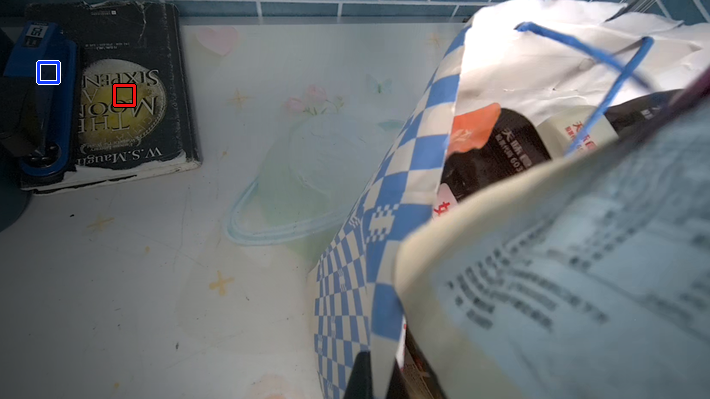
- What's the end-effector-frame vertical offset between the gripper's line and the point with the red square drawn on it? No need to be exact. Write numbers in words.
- Up: three centimetres
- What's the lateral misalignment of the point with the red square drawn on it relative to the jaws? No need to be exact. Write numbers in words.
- Left: twenty-eight centimetres
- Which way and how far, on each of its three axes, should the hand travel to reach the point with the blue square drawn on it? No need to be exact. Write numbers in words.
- Left: thirty-one centimetres, then up: six centimetres, then forward: twenty-three centimetres
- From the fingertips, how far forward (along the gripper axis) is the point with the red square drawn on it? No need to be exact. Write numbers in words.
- Twenty-seven centimetres
